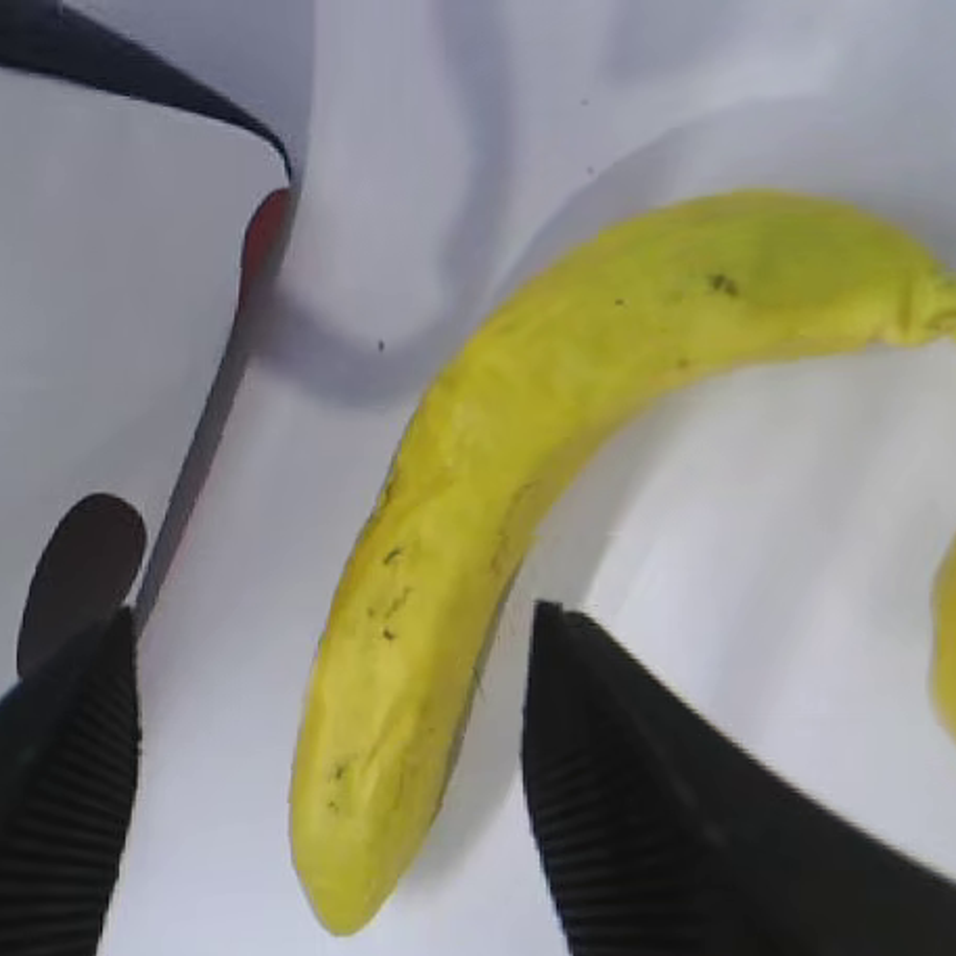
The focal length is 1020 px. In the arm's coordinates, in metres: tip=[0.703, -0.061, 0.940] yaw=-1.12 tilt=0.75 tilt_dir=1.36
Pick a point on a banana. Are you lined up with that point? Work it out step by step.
Banana: at (540, 482)
Spot straight below the gripper: (654, 581)
Error right in the image ≈ -0.012 m
Error up in the image ≈ 0.021 m
Image right, in the arm's axes = (cos(yaw), sin(yaw)) = (cos(-1.12), sin(-1.12)) = (0.436, -0.900)
Image up, in the arm's axes = (-sin(yaw), cos(yaw)) = (0.900, 0.436)
Move = error right * image right + error up * image up = -0.012 * (0.436, -0.900) + 0.021 * (0.900, 0.436) = (0.014, 0.020) m
Goal = tip + move = (0.703, -0.061) + (0.014, 0.020) = (0.717, -0.041) m
Distance to move = sqrt(0.014^2 + 0.020^2) = 0.024 m
Lined up (within 0.02 m)? 0.024 >= 0.02, so no
